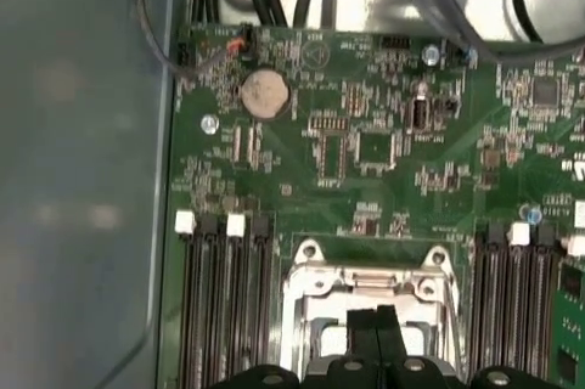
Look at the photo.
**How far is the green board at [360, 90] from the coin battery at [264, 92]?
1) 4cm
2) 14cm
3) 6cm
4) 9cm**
1

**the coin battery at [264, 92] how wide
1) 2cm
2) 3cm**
1

